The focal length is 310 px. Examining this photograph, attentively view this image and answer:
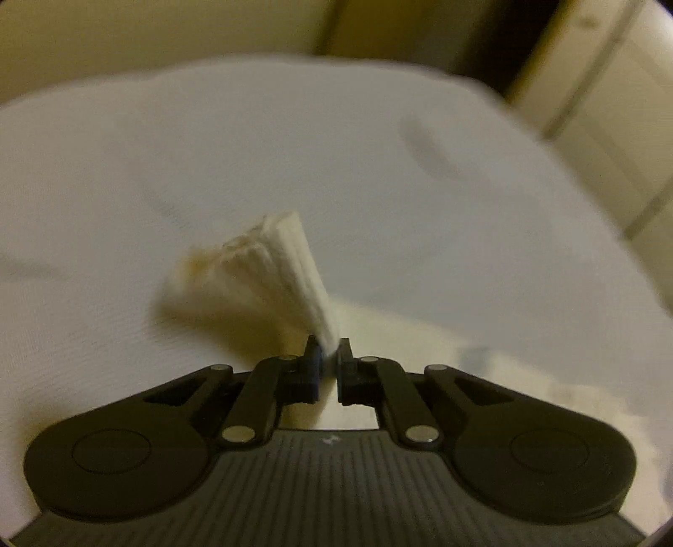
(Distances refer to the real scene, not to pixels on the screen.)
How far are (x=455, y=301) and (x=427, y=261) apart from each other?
4.1 cm

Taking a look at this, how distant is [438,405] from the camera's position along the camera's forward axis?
3.14 inches

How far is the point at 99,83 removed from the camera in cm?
23.6

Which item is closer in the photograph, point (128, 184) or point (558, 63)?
point (128, 184)

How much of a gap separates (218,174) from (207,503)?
23.1 cm

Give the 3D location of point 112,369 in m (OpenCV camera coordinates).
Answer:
(-0.115, 0.051, 0.128)

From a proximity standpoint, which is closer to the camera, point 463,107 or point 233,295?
point 233,295

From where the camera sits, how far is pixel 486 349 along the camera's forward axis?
222mm

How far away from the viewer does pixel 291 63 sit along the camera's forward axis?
389 mm

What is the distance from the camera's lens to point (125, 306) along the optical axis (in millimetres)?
149

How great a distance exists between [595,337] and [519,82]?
171.3 centimetres

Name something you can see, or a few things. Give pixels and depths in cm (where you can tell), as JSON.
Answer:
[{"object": "cream wall", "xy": [125, 38]}, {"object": "cream knitted garment", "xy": [269, 273]}, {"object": "white bed sheet", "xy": [252, 139], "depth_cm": 26.3}]

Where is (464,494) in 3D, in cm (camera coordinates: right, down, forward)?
(2.3, 3.9, 4.1)

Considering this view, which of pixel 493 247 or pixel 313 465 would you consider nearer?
pixel 313 465

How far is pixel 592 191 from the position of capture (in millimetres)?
1312

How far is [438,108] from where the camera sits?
1.556ft

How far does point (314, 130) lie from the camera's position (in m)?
0.302

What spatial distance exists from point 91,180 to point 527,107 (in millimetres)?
1973
